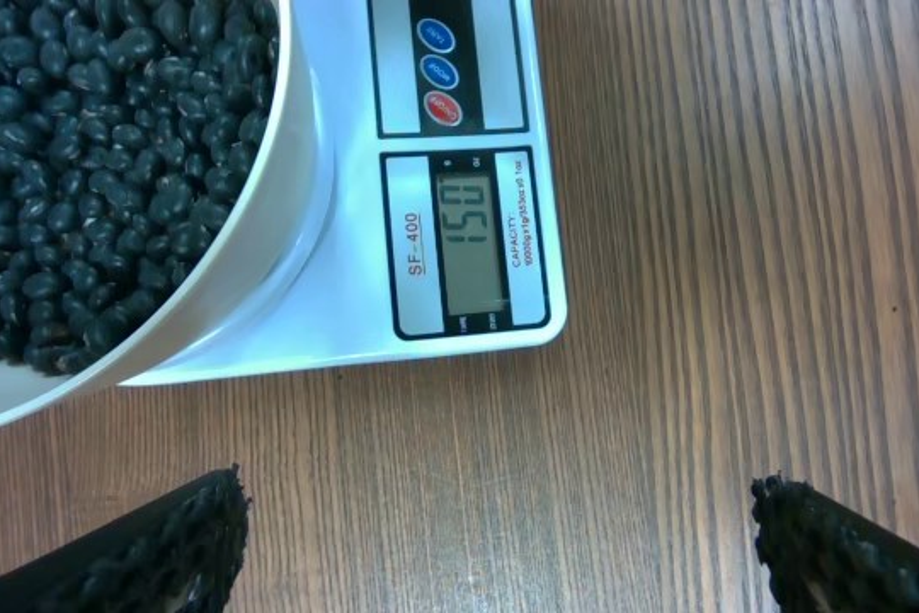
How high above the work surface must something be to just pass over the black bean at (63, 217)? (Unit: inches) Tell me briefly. The top of the black bean at (63, 217) is 2.1 inches above the work surface.
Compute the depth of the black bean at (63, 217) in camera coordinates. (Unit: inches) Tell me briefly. The camera sees the black bean at (63, 217) at a depth of 6.4 inches.
